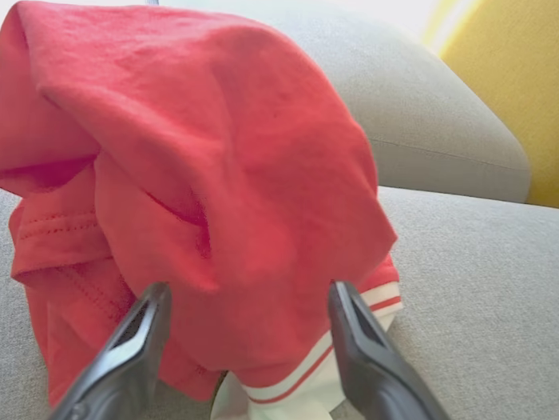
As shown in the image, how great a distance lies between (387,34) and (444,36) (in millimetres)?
180

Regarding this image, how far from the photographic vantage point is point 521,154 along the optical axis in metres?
0.687

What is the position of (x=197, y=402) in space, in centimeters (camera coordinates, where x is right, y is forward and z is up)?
(-4.1, 19.0, -9.5)

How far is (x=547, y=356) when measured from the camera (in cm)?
31.2

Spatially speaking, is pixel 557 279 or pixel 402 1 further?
pixel 402 1

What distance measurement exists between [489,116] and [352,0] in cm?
46.6

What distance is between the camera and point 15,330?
20.0 cm

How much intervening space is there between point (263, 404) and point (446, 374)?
0.146 m

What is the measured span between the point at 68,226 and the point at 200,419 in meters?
0.113

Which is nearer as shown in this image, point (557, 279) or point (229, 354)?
point (229, 354)

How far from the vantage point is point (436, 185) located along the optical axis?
59.9 centimetres

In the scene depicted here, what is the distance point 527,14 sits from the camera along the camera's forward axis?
0.797m

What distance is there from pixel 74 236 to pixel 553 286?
42.2cm

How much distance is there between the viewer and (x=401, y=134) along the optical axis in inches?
22.46

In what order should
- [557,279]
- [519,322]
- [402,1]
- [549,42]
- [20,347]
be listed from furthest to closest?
[402,1], [549,42], [557,279], [519,322], [20,347]

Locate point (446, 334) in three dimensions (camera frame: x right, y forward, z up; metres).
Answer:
(0.118, 0.288, -0.088)

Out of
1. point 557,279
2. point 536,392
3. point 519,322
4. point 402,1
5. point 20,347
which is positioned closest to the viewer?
point 20,347

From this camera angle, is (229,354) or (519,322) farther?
(519,322)

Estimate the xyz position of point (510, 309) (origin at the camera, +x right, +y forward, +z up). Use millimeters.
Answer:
(190, 340, -82)

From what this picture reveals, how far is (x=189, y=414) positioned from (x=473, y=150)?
588 mm

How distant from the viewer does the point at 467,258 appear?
14.70 inches

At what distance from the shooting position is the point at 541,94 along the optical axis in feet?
2.435

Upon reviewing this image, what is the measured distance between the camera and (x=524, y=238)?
0.441 m
